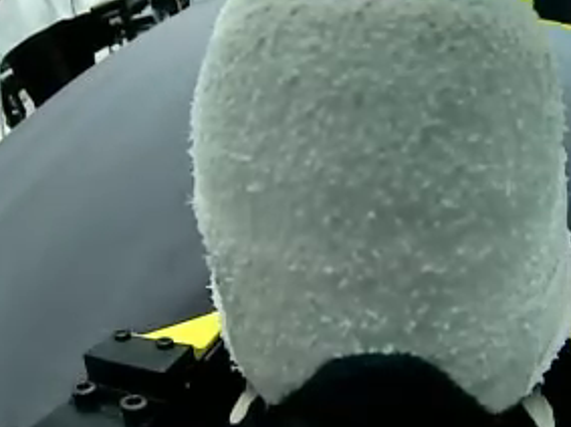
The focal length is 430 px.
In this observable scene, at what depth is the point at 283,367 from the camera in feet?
0.234

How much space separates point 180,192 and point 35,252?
0.319 feet

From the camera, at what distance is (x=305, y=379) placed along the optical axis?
70mm

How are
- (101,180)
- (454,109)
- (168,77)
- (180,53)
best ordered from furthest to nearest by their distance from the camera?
(180,53) → (168,77) → (101,180) → (454,109)

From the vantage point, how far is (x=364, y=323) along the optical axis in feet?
0.206

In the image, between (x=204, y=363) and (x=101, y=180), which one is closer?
(x=204, y=363)

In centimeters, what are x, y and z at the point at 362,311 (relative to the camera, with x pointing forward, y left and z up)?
(6.2, -1.1, -1.5)

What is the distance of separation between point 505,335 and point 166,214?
18.6 cm

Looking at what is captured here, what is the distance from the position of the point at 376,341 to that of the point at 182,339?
5.2 centimetres

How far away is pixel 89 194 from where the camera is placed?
253 mm

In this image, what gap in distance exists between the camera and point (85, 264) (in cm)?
19.8

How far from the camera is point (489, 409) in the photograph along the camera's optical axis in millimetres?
67

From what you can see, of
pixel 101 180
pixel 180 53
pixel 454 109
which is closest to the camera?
pixel 454 109

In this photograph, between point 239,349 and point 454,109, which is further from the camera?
point 239,349

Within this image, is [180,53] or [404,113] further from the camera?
[180,53]

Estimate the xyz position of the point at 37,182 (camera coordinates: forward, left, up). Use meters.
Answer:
(0.286, 0.193, 0.016)

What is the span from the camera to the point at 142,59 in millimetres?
498

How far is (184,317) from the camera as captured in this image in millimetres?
160

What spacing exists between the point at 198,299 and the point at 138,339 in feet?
0.260

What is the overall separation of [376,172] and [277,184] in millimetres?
14

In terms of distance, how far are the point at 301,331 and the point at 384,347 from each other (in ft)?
0.044

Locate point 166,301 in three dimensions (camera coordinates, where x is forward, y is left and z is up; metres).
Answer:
(0.170, 0.050, -0.036)

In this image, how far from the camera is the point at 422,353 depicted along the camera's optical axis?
62 mm
